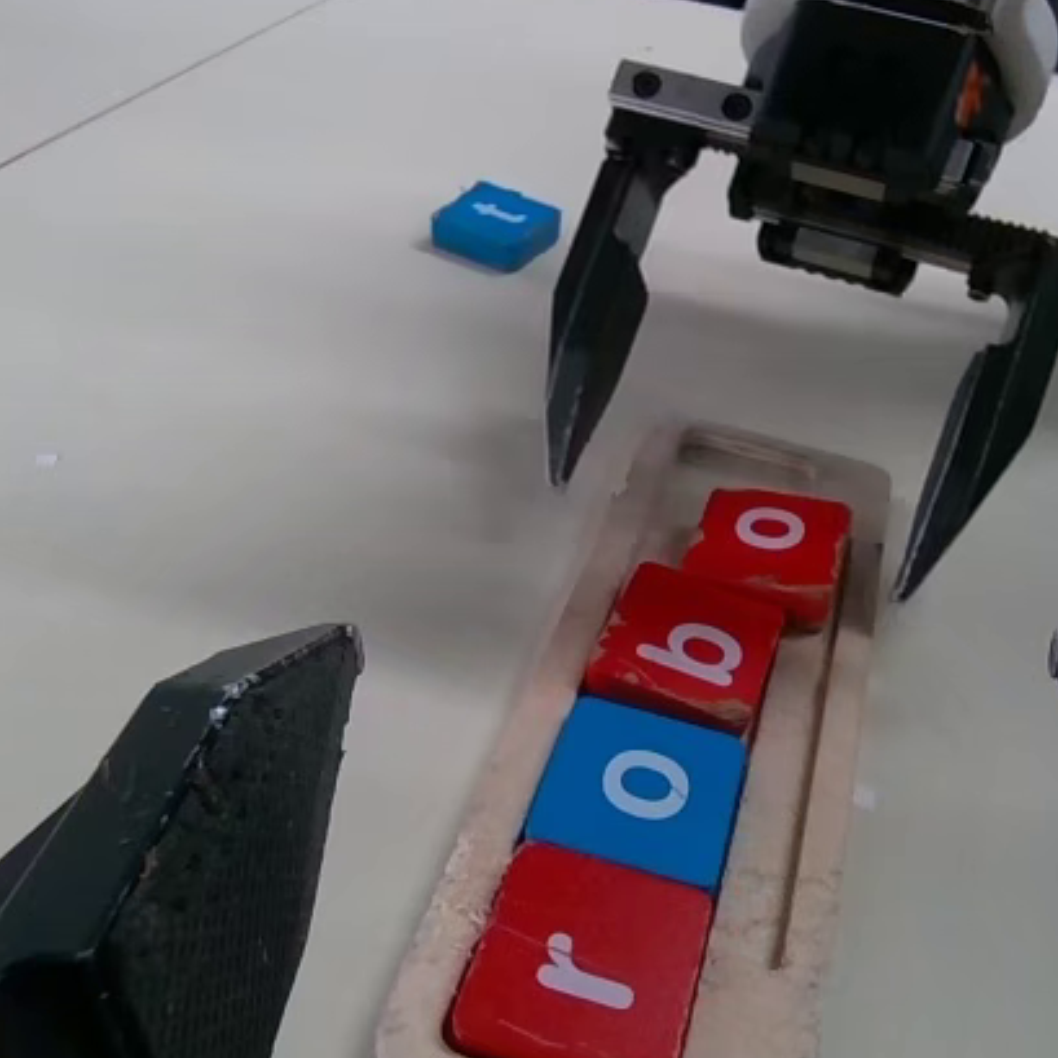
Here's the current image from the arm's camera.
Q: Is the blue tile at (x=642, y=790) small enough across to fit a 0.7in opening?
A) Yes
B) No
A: B
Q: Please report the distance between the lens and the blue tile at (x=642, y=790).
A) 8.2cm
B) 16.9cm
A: B
